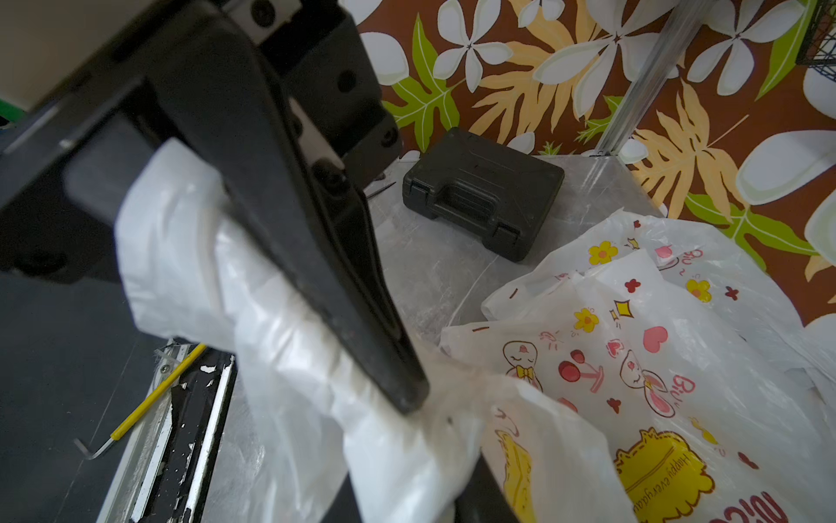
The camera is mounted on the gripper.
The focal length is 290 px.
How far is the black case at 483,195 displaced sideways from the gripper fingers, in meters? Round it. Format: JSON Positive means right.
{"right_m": 0.10}
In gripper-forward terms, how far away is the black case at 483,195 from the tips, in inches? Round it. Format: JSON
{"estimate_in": 16}
